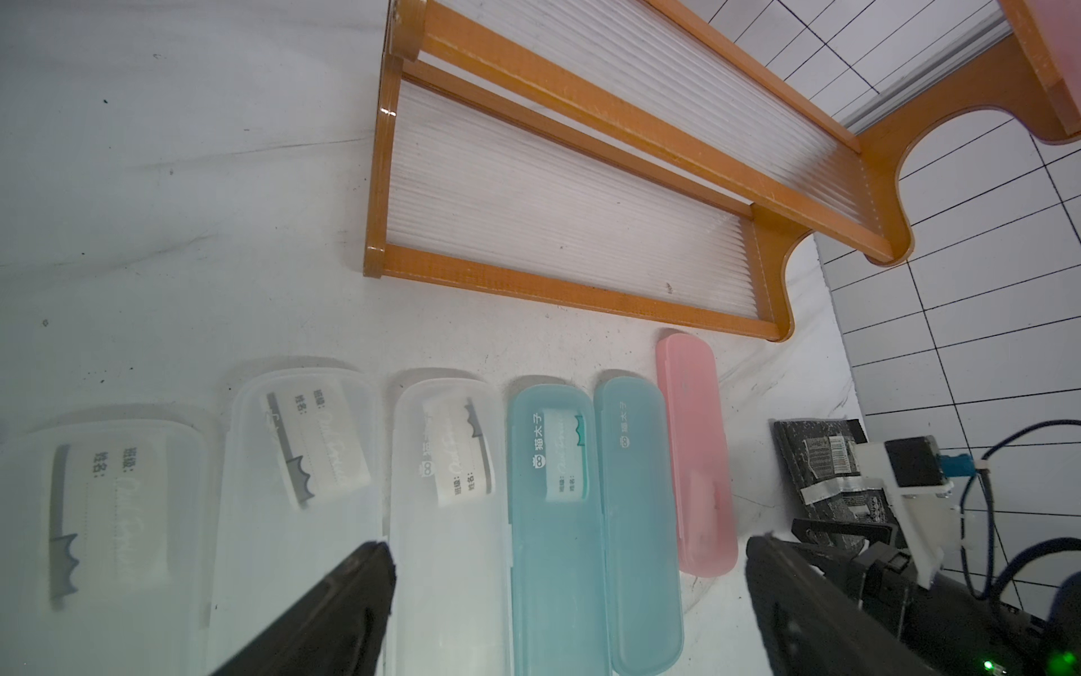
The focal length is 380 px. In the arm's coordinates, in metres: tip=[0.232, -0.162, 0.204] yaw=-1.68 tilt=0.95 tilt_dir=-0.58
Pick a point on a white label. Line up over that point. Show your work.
White label: pixel (324, 466)
Spot straight below the gripper: (399, 510)
Offset right in the picture ≈ -0.047 m
Offset up in the picture ≈ 0.025 m
Picture right, in the arm's axes = (cos(yaw), sin(yaw)) = (cos(-1.68), sin(-1.68)) = (-0.109, -0.994)
Picture up, in the arm's axes = (-sin(yaw), cos(yaw)) = (0.994, -0.109)
Move = offset right * picture right + offset up * picture up = -0.047 * (-0.109, -0.994) + 0.025 * (0.994, -0.109) = (0.030, 0.044) m
Target = tip + move = (0.232, -0.162) + (0.030, 0.044) = (0.262, -0.118) m
Length of the move = sqrt(0.030^2 + 0.044^2) = 0.053 m
Lined up before moving (within 0.02 m)? 0.053 >= 0.02, so no
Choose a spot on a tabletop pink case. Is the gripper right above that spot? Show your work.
Tabletop pink case: pixel (684, 355)
Spot straight below the gripper: (399, 510)
Offset right in the picture ≈ 0.280 m
Offset up in the picture ≈ 0.140 m
Picture right, in the arm's axes = (cos(yaw), sin(yaw)) = (cos(-1.68), sin(-1.68)) = (-0.109, -0.994)
Picture up, in the arm's axes = (-sin(yaw), cos(yaw)) = (0.994, -0.109)
Move = offset right * picture right + offset up * picture up = 0.280 * (-0.109, -0.994) + 0.140 * (0.994, -0.109) = (0.109, -0.294) m
Target = tip + move = (0.232, -0.162) + (0.109, -0.294) = (0.341, -0.456) m
Length of the move = sqrt(0.109^2 + (-0.294)^2) = 0.314 m
Lined up (within 0.02 m)? 0.314 >= 0.02, so no
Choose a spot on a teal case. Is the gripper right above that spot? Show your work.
Teal case: pixel (557, 526)
Spot straight below the gripper: (399, 510)
Offset right in the picture ≈ 0.113 m
Offset up in the picture ≈ -0.014 m
Picture right, in the arm's axes = (cos(yaw), sin(yaw)) = (cos(-1.68), sin(-1.68)) = (-0.109, -0.994)
Picture up, in the arm's axes = (-sin(yaw), cos(yaw)) = (0.994, -0.109)
Move = offset right * picture right + offset up * picture up = 0.113 * (-0.109, -0.994) + (-0.014) * (0.994, -0.109) = (-0.026, -0.111) m
Target = tip + move = (0.232, -0.162) + (-0.026, -0.111) = (0.206, -0.273) m
Length of the move = sqrt((-0.026)^2 + (-0.111)^2) = 0.114 m
Lined up (within 0.02 m)? 0.114 >= 0.02, so no
